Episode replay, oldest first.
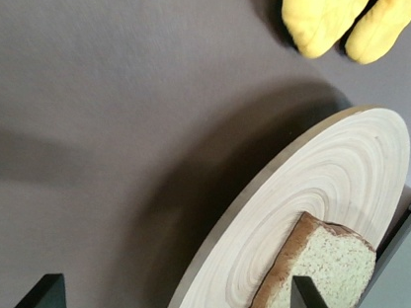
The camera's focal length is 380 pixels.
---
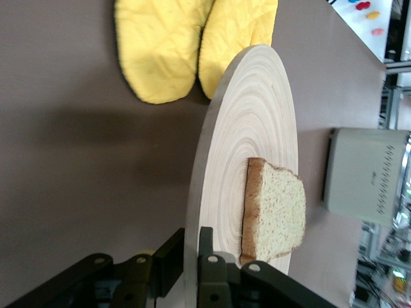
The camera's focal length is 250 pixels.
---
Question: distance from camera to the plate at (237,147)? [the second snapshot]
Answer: 9.2 in

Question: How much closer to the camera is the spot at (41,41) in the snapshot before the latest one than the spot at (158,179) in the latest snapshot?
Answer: 5.1 in

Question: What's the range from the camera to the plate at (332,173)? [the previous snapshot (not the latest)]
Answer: 12.7 in

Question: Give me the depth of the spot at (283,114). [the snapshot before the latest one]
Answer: 11.0 in

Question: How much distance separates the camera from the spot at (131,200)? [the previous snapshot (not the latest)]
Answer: 8.7 in

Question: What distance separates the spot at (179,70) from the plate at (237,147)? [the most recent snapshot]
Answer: 4.1 in

